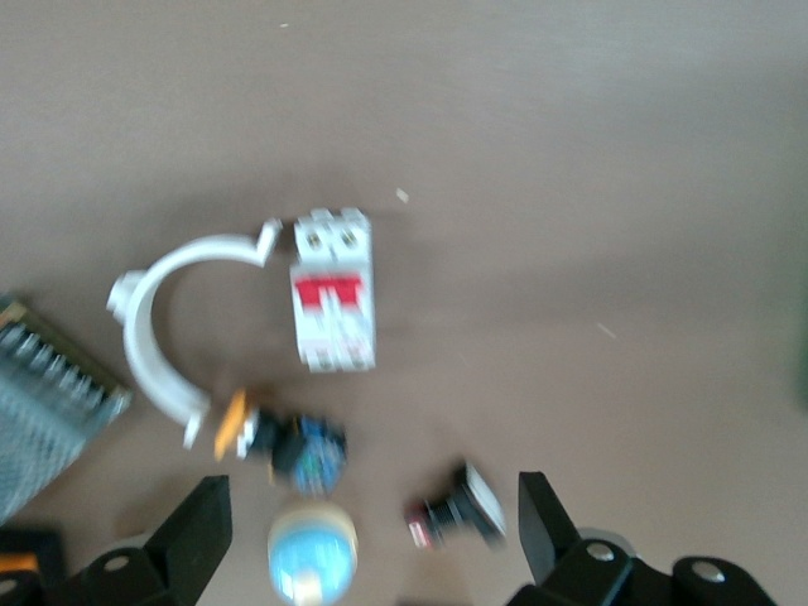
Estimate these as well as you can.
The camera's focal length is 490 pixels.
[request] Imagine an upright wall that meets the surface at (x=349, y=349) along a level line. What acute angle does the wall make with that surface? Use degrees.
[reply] Around 58 deg.
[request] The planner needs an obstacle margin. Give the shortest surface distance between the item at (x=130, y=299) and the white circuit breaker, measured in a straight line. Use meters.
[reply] Around 0.016 m.
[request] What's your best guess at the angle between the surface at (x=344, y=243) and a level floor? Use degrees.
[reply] Around 34 deg.
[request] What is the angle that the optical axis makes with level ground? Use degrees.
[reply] Around 70 deg.
